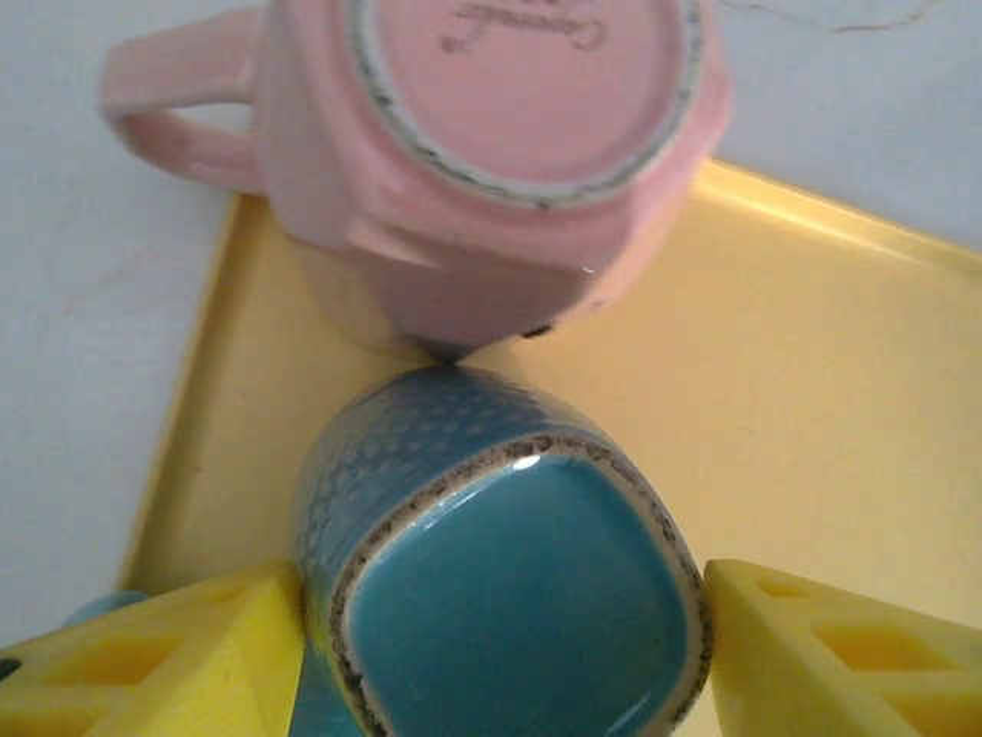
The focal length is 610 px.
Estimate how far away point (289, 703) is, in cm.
8.6
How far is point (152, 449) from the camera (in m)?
0.167
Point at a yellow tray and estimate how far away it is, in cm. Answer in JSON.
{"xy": [829, 384], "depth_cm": 20.9}
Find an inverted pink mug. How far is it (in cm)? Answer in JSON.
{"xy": [491, 138], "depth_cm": 7.4}
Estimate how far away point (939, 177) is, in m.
0.227
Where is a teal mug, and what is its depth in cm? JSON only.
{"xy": [461, 461], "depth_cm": 8.0}
